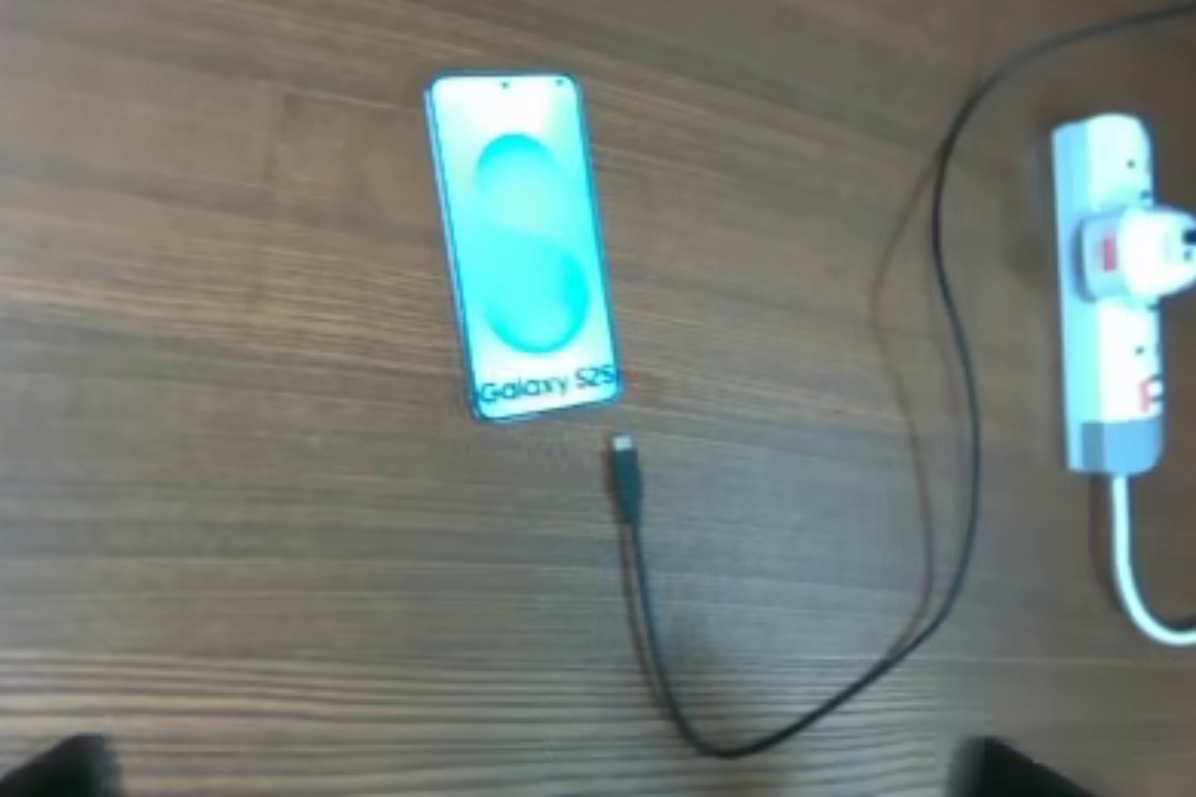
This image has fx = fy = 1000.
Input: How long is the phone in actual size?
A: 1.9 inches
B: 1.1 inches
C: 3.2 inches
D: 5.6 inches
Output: D
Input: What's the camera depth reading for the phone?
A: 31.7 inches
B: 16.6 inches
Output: B
